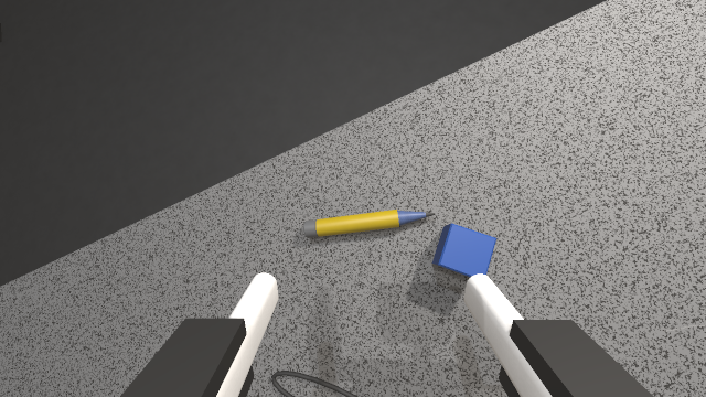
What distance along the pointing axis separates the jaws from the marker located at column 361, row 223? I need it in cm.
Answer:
approximately 10.3 cm
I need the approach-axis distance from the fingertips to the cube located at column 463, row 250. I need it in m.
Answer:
approximately 0.062 m
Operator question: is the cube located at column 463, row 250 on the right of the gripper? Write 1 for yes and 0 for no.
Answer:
1
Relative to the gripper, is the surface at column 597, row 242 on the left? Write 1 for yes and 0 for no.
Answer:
0
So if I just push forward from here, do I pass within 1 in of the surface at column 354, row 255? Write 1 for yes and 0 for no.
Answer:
0
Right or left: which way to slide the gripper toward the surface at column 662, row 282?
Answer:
right
